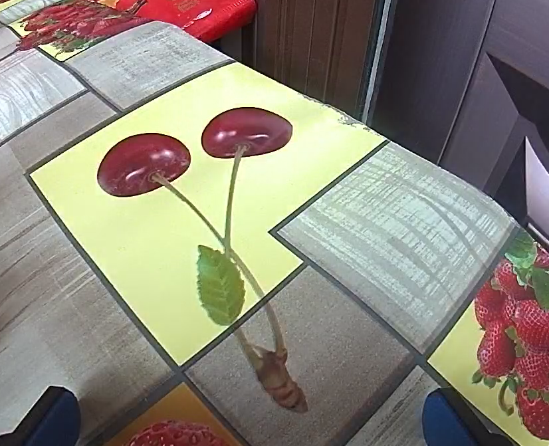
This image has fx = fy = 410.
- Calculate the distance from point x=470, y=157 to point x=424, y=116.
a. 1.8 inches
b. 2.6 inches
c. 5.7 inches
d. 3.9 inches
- b
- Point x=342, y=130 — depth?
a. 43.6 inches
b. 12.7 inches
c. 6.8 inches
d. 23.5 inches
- c
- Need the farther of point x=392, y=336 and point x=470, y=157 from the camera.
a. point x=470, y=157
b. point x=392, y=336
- a
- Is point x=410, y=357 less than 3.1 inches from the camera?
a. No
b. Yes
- a
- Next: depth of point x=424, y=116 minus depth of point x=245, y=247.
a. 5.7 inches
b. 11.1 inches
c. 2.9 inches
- b
